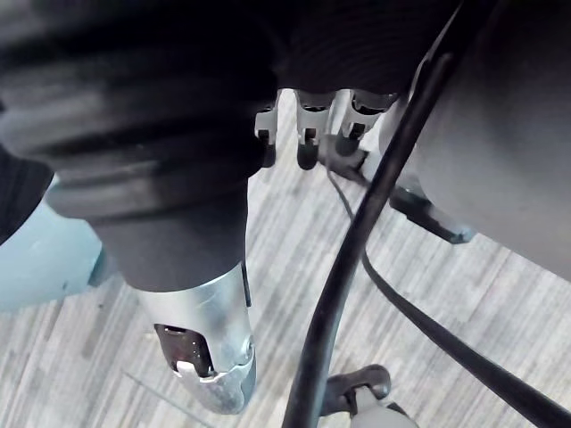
### Next: the point at (388, 86) or the point at (274, 278), which is closer to the camera?
the point at (388, 86)

### between the point at (104, 349) and the point at (473, 300) which is further from camera
the point at (104, 349)

### Looking at this photo, is the point at (137, 415) or the point at (503, 61) farther from where the picture was taken?
the point at (137, 415)

### camera to the point at (23, 370) distance pls
Measure in centimeters.
70.1 centimetres

### What's the distance between the point at (137, 415) and the point at (104, 349), in centimeters?
17.6 centimetres

